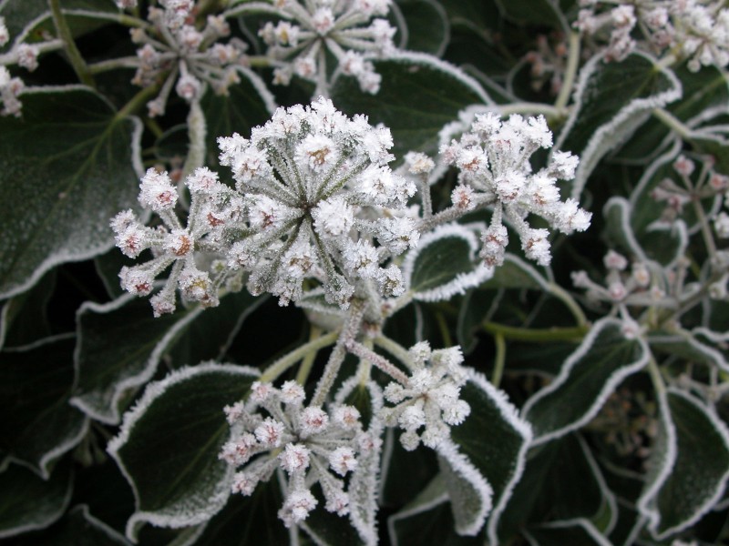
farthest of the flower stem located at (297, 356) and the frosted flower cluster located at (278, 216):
the flower stem
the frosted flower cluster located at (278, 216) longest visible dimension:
6 centimetres
